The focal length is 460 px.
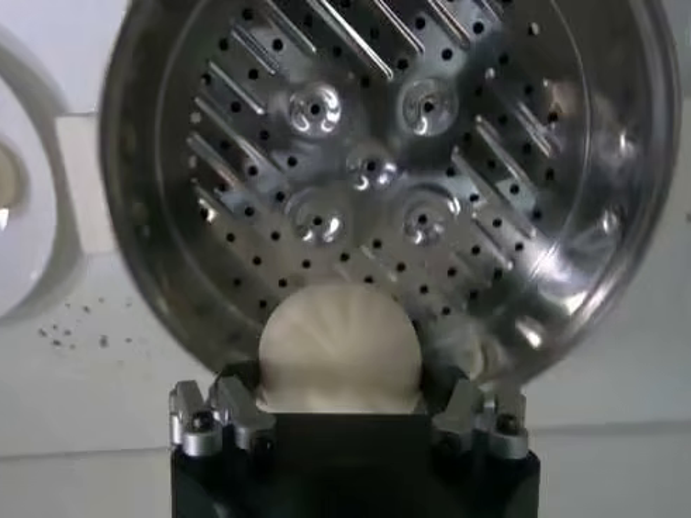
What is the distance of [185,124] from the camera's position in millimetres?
295

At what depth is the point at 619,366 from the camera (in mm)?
553

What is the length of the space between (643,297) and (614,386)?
0.381ft

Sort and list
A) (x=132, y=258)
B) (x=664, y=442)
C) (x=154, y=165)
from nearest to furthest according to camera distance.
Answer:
1. (x=132, y=258)
2. (x=154, y=165)
3. (x=664, y=442)

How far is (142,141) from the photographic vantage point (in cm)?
26.7

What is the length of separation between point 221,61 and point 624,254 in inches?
10.42

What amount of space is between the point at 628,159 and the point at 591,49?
2.69 inches

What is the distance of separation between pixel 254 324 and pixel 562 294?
21.2 centimetres

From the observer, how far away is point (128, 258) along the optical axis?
0.252 metres

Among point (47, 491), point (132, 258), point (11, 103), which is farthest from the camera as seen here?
point (47, 491)

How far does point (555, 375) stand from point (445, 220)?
33.1 centimetres

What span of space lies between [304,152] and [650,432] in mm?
538

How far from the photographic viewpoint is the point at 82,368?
20.48 inches

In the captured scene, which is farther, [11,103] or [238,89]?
[11,103]

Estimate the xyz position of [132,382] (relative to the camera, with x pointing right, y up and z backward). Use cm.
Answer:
(-25.2, -14.6, -52.9)

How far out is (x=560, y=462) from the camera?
52.1 cm

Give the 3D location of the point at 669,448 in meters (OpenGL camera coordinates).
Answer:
(0.363, -0.213, -0.536)

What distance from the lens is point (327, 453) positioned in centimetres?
14.5

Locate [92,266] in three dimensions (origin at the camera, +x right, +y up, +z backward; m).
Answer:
(-0.273, -0.008, -0.479)

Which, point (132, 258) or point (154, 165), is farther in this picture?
point (154, 165)

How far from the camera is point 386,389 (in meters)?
0.224

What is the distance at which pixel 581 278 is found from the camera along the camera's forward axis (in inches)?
11.46

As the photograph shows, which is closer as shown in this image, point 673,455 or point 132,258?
point 132,258
